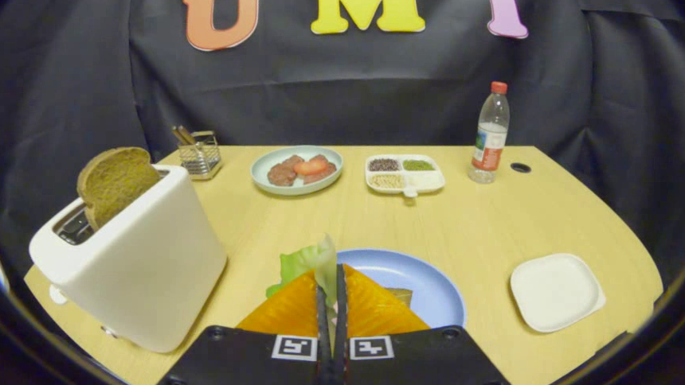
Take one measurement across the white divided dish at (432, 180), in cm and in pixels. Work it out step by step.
Physical size ~ 16.3 cm
Edge pixels: (365, 176), (443, 176)
Apparent size = 443 - 365 = 78 px
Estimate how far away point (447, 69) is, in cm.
70.9
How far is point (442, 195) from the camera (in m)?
0.456
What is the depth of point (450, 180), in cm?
50.8
